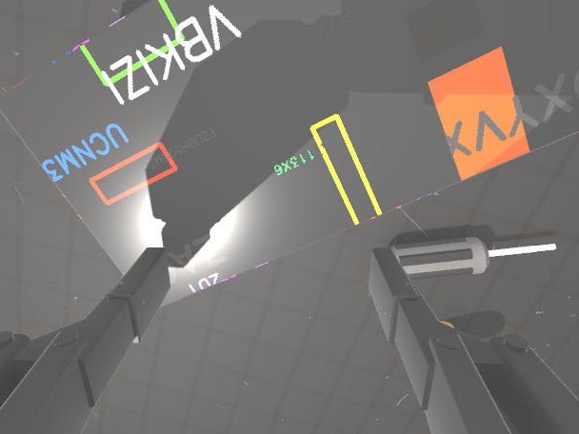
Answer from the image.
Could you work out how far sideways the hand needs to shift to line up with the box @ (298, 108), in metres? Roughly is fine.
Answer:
Looks like 0.01 m to the right.
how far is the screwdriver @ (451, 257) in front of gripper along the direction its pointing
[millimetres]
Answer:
61 mm forward.
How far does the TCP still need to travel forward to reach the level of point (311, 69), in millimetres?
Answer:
6 mm from the fingertips.
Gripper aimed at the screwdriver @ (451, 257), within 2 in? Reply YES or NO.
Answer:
NO
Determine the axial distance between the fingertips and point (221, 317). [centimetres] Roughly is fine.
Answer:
9 cm from the fingertips.
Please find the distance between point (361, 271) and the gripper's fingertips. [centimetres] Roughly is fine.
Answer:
That's about 11 cm.
